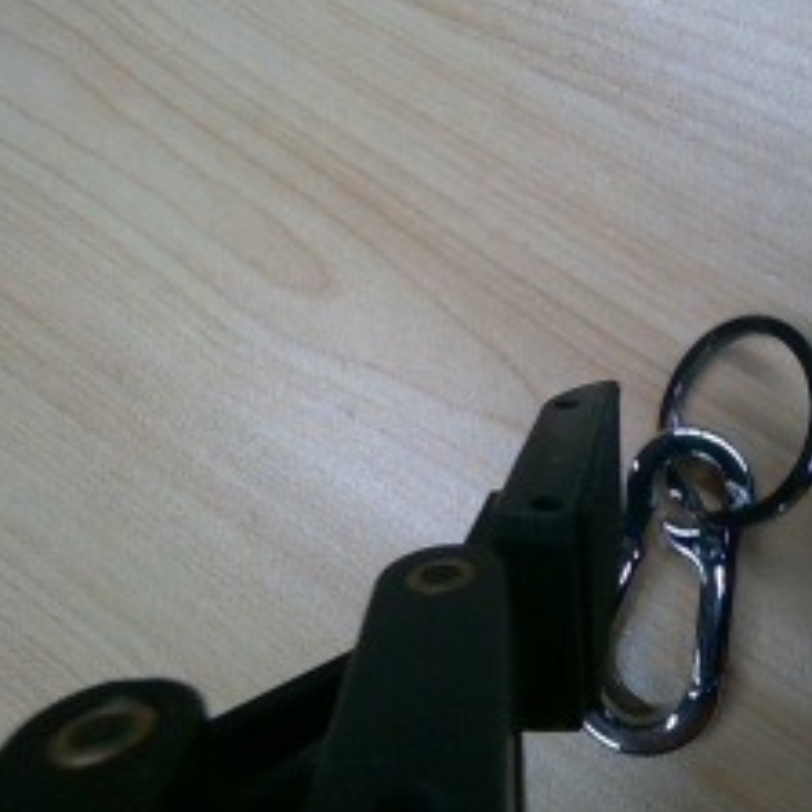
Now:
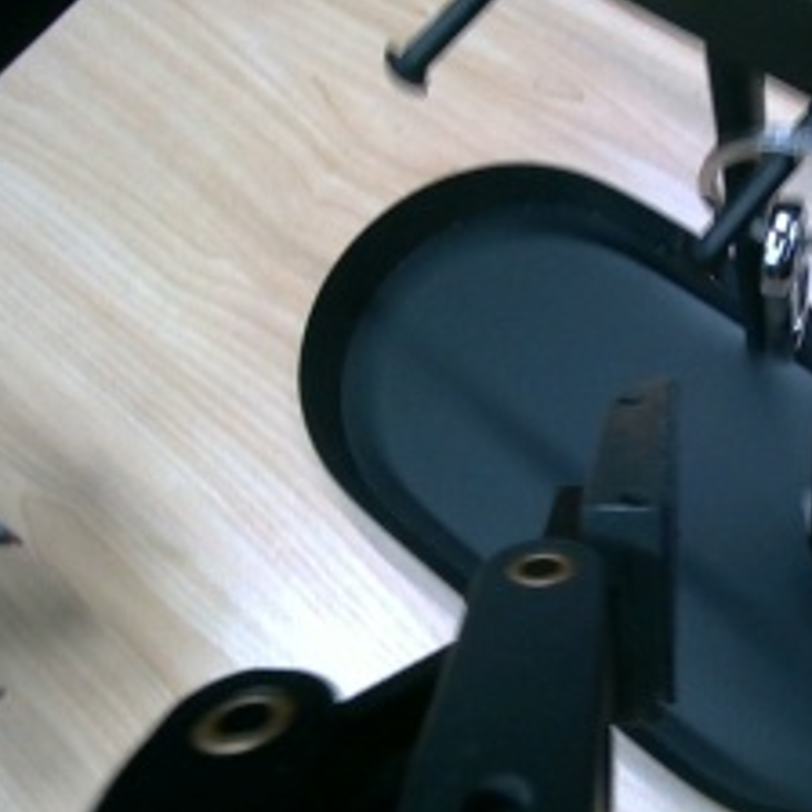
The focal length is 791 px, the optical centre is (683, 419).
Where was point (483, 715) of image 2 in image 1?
on the gripper
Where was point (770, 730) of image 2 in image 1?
out of view
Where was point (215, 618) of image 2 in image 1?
out of view
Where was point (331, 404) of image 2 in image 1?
out of view
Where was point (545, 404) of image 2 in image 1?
out of view
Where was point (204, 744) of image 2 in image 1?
on the gripper
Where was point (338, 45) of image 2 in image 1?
out of view
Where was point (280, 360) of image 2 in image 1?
out of view
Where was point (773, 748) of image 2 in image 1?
out of view
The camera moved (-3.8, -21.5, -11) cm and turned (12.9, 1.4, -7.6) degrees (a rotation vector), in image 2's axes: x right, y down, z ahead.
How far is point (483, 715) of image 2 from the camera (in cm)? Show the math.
Match in image 1: it moves with the camera, so can't triangulate
Depth by eye: about 5.5 cm
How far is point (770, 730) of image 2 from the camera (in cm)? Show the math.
Match in image 1: out of view, so can't triangulate
Depth by eye: about 26.8 cm
